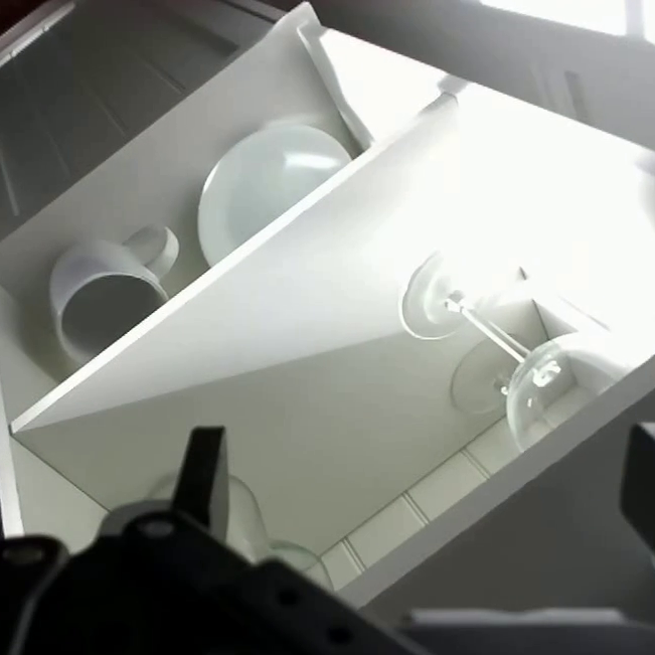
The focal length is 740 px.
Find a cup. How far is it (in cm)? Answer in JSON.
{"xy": [106, 290], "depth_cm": 59.5}
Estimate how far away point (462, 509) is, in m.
0.270
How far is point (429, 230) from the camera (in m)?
0.504
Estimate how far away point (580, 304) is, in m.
0.532
